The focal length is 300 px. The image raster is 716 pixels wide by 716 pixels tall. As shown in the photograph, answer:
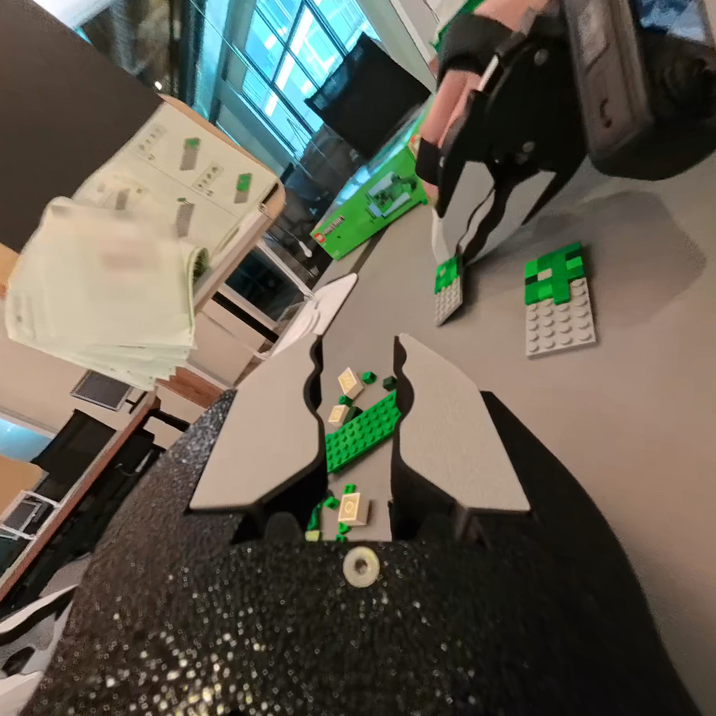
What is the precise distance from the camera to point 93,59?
40.7 centimetres

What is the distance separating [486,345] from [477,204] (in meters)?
0.10

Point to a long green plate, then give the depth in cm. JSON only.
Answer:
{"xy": [364, 434], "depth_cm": 22.6}

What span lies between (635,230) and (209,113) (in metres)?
6.54

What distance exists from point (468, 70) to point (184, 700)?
285 mm

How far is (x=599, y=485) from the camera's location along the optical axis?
0.385 feet

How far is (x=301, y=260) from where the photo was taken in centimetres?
335.1

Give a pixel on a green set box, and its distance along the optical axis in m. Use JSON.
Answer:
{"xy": [368, 220], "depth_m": 0.534}

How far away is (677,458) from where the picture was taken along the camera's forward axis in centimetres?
10.6

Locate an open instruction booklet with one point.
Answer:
(116,251)

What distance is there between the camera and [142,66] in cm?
351.0

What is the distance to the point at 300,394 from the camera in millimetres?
92

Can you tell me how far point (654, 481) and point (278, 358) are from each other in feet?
0.47

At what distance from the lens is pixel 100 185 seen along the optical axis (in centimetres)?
38.5

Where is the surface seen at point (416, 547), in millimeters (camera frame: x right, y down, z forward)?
(10, 33, 52)

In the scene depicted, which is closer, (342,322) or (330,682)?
(330,682)

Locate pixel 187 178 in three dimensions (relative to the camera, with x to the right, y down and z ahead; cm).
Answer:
(-24.0, -25.1, 42.1)

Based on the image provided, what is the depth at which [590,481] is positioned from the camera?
12.1cm

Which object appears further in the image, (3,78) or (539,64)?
(3,78)

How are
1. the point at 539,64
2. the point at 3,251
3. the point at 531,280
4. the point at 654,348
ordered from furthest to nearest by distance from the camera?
the point at 3,251 → the point at 531,280 → the point at 539,64 → the point at 654,348
